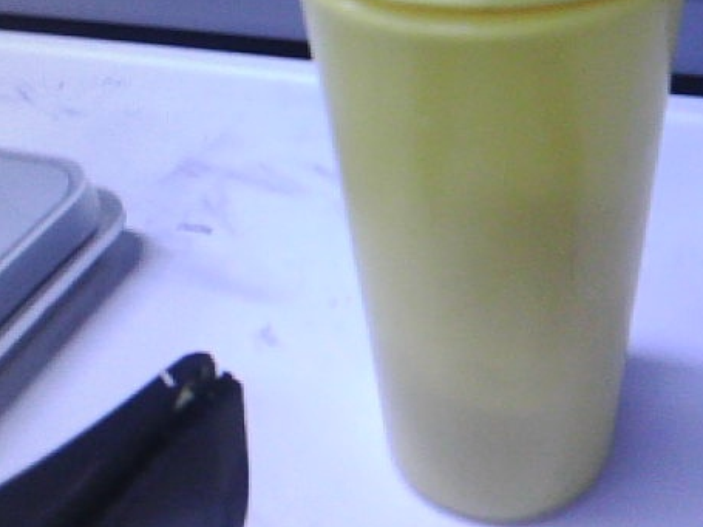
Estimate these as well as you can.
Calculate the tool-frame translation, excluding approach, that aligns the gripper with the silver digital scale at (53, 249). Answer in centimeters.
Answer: left by 13.3 / down by 3.1
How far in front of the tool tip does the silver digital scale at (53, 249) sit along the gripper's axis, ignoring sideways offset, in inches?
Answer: 4.8
